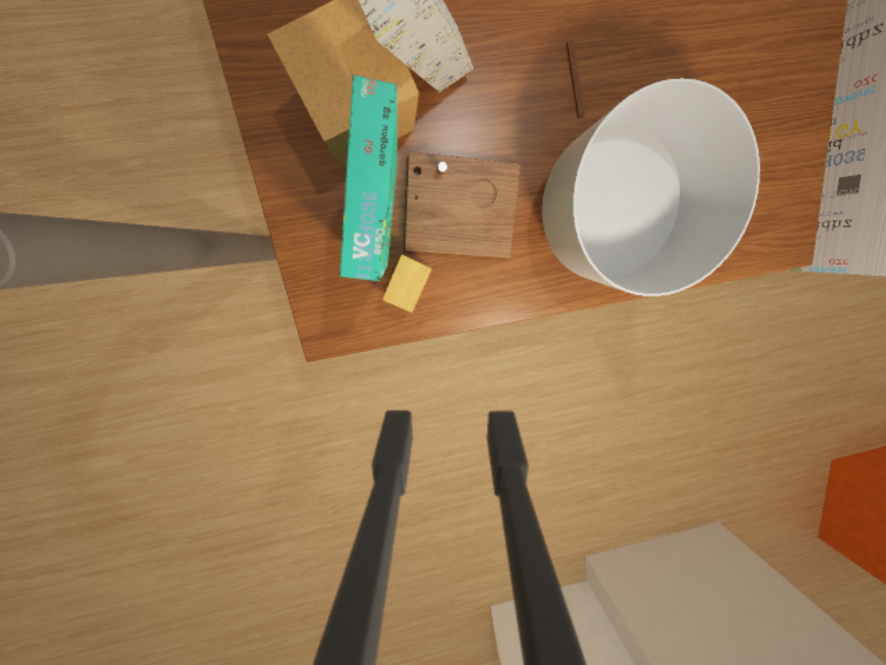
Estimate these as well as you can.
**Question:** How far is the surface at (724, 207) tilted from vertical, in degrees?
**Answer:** around 5 deg

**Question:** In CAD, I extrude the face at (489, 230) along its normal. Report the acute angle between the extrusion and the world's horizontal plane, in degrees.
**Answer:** around 90 deg

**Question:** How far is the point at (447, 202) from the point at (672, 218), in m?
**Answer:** around 0.33 m

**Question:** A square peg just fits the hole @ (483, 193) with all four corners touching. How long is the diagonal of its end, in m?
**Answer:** around 0.03 m

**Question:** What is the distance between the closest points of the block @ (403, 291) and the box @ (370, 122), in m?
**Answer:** around 0.01 m

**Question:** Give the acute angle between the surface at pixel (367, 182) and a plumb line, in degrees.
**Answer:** around 90 deg

